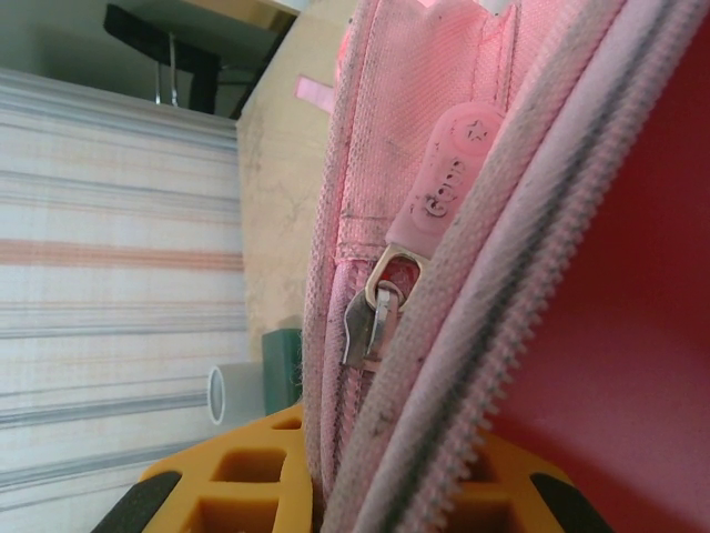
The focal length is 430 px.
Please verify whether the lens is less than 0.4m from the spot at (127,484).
Nope

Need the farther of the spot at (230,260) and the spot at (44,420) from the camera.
The spot at (230,260)

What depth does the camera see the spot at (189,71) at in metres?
2.388m

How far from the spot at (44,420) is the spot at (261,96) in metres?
0.536m

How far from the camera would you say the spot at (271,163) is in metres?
0.617m

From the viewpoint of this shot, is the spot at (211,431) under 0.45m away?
Nope

